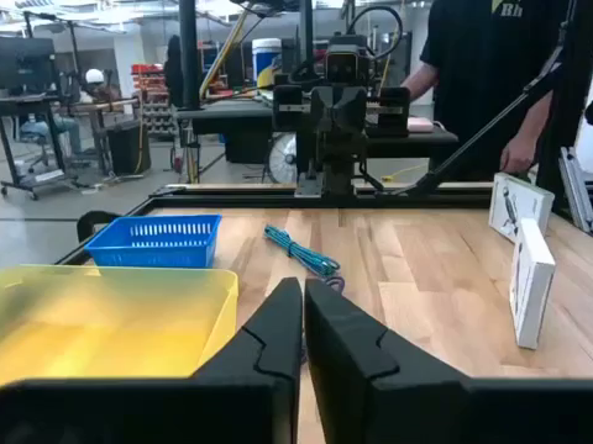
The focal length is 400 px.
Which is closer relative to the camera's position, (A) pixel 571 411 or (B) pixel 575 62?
(A) pixel 571 411

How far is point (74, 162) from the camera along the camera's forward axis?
3393 millimetres

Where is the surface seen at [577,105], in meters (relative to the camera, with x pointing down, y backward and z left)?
(-0.182, -0.656, -0.436)

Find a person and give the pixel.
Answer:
(497, 74)

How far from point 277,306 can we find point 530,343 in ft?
1.175

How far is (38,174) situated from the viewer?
10.223 feet

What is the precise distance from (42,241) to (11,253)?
0.537 ft

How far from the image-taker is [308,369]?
0.314m

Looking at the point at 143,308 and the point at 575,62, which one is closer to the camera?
the point at 143,308

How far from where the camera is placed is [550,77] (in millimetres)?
664

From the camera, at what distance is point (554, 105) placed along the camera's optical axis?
0.672 m

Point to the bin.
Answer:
(52, 333)

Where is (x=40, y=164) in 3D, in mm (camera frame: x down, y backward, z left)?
(-509, -3352, 2268)

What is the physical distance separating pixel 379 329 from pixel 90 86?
4.223 meters

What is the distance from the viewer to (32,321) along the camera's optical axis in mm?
398

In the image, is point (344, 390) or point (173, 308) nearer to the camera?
point (344, 390)

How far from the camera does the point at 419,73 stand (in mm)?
1077

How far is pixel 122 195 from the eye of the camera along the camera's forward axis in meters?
2.664

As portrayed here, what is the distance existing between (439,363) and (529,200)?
1.776 ft
